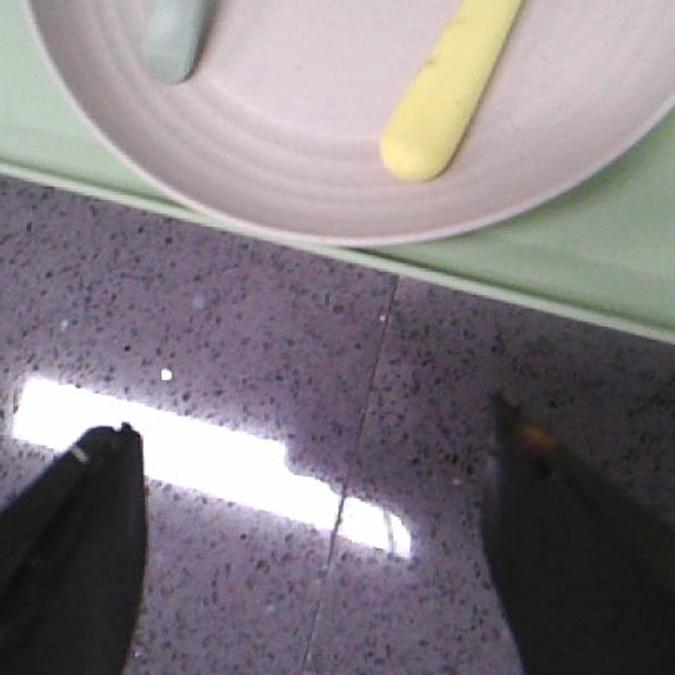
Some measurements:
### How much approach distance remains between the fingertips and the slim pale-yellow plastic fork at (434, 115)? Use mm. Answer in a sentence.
In the gripper's forward direction, the gap from the tips to the slim pale-yellow plastic fork at (434, 115) measures 154 millimeters.

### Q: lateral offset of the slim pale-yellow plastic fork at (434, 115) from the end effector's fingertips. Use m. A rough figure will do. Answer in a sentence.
Lining my fingers up with the slim pale-yellow plastic fork at (434, 115) takes a sideways move of 0.04 meters to the right.

